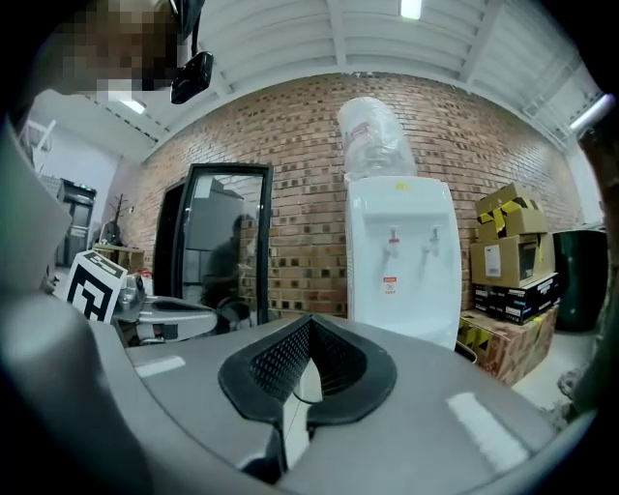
### Compute the depth of the point at (238, 175) in camera coordinates. Tell me briefly.
I'd estimate 55.7 cm.

### ok so the point at (270, 165) and the point at (393, 245), which one is further away from the camera in this shot
Tell me briefly.
It's the point at (270, 165).

### Please compare the point at (430, 320) and the point at (186, 278) and say which is nearer to the camera. Tell me briefly.
The point at (430, 320) is closer to the camera.

### The point at (357, 193) and the point at (393, 245): distance? Tell me briefly.
I'd say 15.2 cm.

### Which sits in front relative to the camera, the point at (220, 168) or the point at (357, 193)? Tell me briefly.
The point at (357, 193) is closer to the camera.

### How far apart are the point at (186, 278) and the point at (270, 165) in real space, point to point? Tell me briefly.
Best guess: 57.5 cm.

